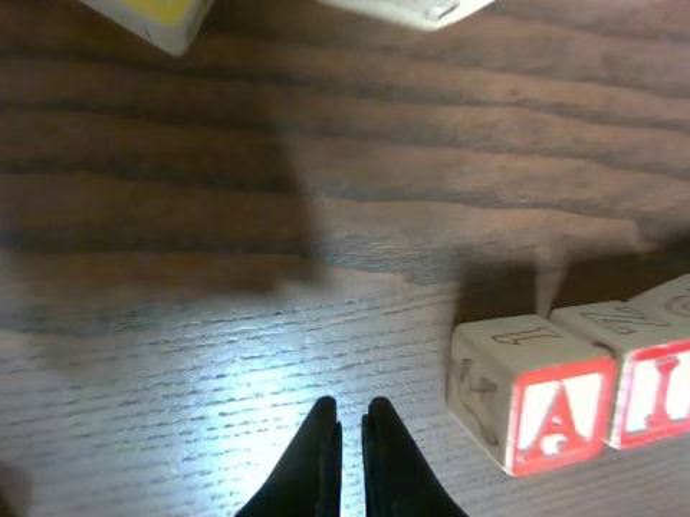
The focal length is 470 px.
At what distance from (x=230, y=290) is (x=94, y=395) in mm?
40

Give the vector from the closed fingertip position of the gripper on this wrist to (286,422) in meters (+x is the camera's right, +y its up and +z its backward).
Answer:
(-0.016, -0.011, -0.032)

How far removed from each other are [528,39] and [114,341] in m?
0.127

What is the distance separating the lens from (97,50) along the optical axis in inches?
3.65

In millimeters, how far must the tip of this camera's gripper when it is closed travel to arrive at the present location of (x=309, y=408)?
35

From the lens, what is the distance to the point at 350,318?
0.409 ft

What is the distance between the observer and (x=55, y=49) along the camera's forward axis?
0.091 metres

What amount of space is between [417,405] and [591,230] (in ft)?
0.246

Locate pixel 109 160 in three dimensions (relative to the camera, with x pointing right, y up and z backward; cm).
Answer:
(-5.0, 2.1, -9.8)

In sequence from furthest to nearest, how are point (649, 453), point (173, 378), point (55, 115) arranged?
point (649, 453) > point (173, 378) > point (55, 115)

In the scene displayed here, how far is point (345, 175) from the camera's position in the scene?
0.114m

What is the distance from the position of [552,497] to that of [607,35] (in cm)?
15.4

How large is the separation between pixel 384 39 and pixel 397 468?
0.092 metres

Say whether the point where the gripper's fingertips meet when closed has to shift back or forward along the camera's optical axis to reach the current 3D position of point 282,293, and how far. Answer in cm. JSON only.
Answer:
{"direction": "forward", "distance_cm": 2.2}

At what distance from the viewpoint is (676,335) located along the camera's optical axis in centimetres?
12.5

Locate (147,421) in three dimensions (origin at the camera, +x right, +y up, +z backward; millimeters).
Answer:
(-49, -40, -115)

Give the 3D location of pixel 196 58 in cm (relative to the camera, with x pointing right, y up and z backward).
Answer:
(-3.1, 4.2, -9.8)

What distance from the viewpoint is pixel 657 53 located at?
0.434 feet

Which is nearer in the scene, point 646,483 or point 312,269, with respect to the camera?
point 312,269

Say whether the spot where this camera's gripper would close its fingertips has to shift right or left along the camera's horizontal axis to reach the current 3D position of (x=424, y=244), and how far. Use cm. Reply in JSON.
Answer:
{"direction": "right", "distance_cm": 2.2}

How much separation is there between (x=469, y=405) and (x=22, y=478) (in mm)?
113

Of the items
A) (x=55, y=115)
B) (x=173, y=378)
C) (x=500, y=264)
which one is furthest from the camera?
(x=500, y=264)

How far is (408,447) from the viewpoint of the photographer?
0.240 feet

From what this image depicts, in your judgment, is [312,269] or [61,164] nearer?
[61,164]

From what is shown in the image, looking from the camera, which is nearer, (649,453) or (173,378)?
(173,378)

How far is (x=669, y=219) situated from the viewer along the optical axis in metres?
0.150

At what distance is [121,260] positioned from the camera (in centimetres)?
10.4
